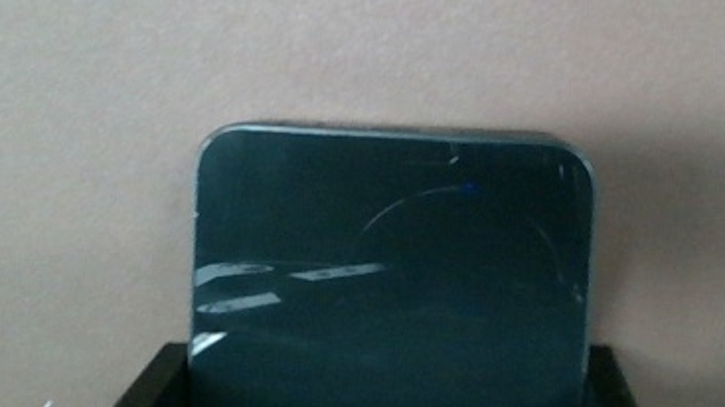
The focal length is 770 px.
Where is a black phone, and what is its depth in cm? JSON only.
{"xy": [388, 346], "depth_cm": 13.9}
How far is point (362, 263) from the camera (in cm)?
13.9
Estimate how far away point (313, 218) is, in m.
0.14
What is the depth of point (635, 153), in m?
0.15
